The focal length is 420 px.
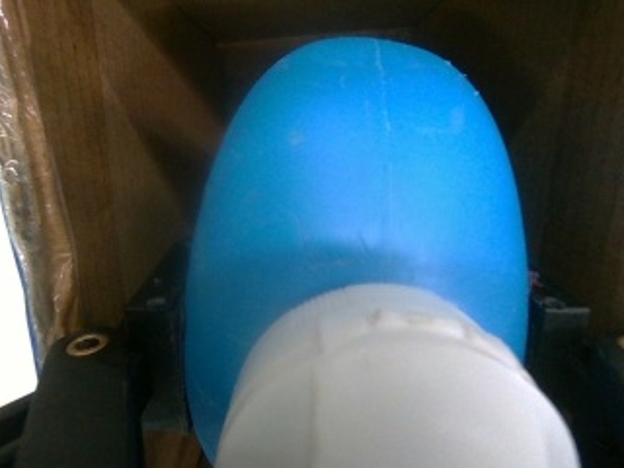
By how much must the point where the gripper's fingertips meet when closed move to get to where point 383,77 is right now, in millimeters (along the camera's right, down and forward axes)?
(8, -35, -40)

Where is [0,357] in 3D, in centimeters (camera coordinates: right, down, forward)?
(-20.1, 8.0, 26.2)

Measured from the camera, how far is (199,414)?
0.077m

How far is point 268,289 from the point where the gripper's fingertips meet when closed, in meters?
0.046

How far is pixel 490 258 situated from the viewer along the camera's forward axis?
73mm

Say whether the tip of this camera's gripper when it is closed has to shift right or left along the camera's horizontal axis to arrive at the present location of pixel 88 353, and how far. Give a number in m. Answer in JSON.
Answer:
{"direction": "left", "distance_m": 0.040}

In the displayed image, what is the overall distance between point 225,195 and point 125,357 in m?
0.031

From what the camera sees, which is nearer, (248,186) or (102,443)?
(102,443)

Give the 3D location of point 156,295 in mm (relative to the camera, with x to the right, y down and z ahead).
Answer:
(-29, 11, 77)

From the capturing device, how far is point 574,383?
75 mm

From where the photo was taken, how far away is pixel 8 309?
254 mm

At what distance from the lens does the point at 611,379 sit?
0.064 meters

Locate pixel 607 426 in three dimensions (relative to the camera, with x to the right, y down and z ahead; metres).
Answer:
(0.044, 0.029, 0.064)

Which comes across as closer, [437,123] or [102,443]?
[102,443]

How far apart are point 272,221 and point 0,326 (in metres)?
0.274

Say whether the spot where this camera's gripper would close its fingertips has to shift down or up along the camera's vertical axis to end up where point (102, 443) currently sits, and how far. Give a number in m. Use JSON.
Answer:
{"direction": "down", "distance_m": 0.018}

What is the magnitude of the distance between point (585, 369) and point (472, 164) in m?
0.039

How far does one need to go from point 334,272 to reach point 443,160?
2.6cm

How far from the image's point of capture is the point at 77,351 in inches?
2.59

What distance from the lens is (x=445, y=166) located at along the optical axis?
7.1 cm

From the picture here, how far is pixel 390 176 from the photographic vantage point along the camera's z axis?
69 mm

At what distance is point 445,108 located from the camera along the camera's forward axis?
0.074 m

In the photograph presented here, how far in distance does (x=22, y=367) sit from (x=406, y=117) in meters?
0.299

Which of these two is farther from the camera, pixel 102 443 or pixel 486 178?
pixel 486 178
